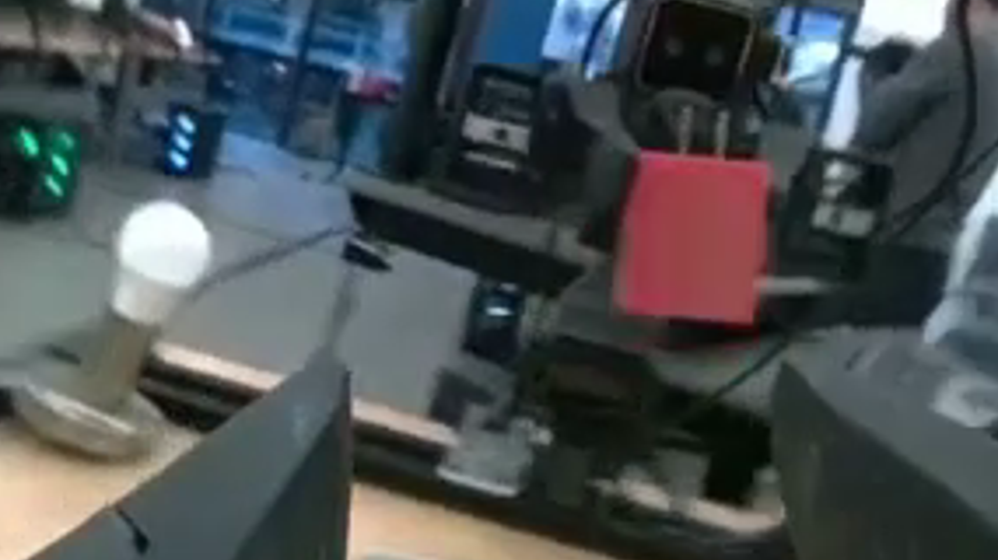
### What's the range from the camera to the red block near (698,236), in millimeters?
393

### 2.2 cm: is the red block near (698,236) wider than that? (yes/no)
yes

